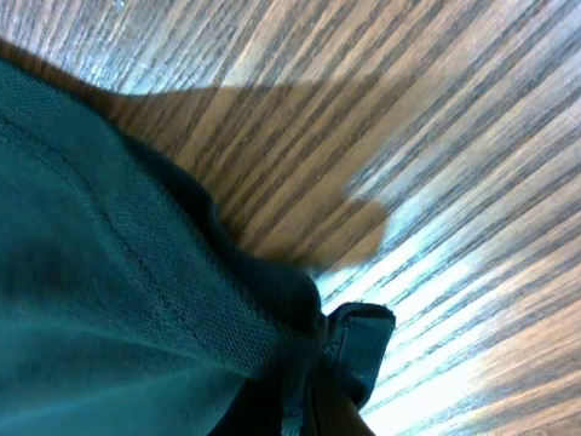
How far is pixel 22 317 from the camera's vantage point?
12.3cm

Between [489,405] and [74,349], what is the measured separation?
0.141 m

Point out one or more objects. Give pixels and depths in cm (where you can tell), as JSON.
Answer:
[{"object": "hem", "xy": [356, 345]}, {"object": "cloth", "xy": [27, 242], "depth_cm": 11.9}]

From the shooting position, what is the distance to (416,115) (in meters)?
0.084

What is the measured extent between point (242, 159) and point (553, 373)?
0.112 meters

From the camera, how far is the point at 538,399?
0.410ft

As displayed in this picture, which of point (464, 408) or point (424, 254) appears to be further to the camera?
point (464, 408)

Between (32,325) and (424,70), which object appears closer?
(424,70)

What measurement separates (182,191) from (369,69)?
5.5 centimetres

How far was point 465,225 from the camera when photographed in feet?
0.316

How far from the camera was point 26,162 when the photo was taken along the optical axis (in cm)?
10.3

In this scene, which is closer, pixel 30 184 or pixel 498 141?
pixel 498 141

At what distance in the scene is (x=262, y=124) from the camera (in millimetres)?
92

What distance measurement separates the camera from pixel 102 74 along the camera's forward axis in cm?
9.2

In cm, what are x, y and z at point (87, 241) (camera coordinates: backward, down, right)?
(-10.9, 0.7, -5.6)

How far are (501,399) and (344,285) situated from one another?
0.224 feet

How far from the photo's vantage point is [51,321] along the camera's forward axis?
11.9 cm

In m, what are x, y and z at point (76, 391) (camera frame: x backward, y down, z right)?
(-0.138, 0.062, -0.076)
